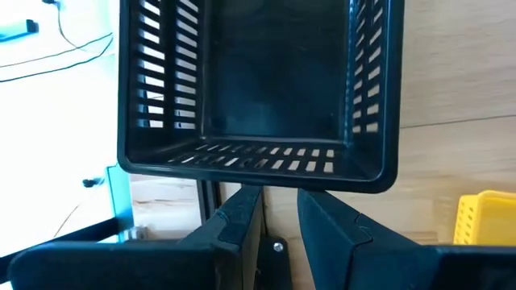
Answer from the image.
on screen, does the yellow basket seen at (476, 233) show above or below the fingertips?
Below

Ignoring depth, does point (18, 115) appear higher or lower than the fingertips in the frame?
Higher

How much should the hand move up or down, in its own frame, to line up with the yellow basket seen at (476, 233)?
Down by 8.9 centimetres

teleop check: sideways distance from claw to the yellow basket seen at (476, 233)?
Right by 17.4 centimetres

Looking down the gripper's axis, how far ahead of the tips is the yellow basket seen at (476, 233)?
8.7 centimetres

